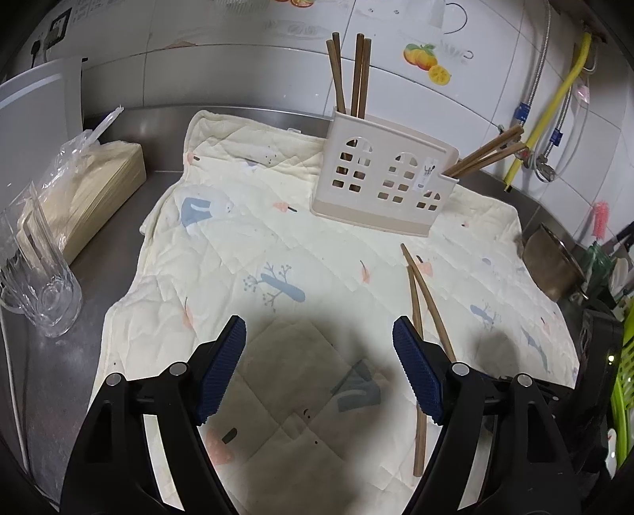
> Depth of the spot at (351,185) from the viewer in cm? Round it. Spell it out.
thirty centimetres
> Tell me: the spot at (203,266) or the spot at (340,199), which is nearer the camera?
the spot at (203,266)
> Check the photo: how much farther is the spot at (313,182) than the spot at (315,287) in cm? Round it. Spell it out.
thirteen centimetres
> distance from camera to the spot at (373,213) in cm? Round it. Spell it out.
thirty-three centimetres
> For this image, is the spot at (343,406) less than 10 centimetres away from the camera? Reply YES or NO.
NO
